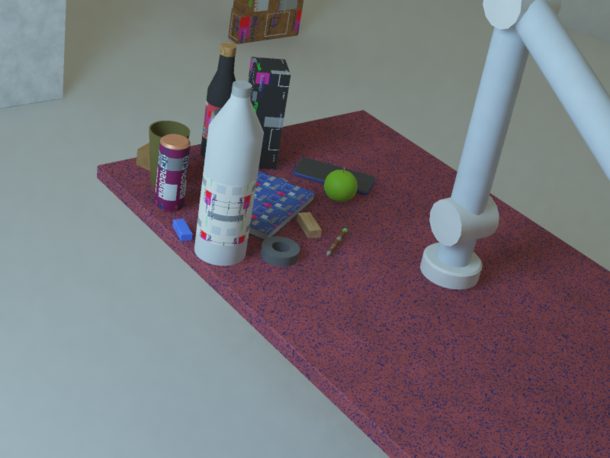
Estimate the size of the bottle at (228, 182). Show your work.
True span ~ 31.6 cm
Endpoints: (216, 264), (243, 80)
Apparent span = sqrt((243 - 216)**2 + (264 - 80)**2) = 186 px
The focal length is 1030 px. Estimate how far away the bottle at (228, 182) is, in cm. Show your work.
Depth = focal length * true span / apparent span = 1030 * 31.6 / 186 = 175.0 cm
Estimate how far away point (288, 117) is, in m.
3.78
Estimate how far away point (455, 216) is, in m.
1.70
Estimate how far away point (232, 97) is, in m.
1.59
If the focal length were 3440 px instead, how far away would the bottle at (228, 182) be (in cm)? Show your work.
Depth = focal length * true span / apparent span = 3440 * 31.6 / 186 = 584.4 cm
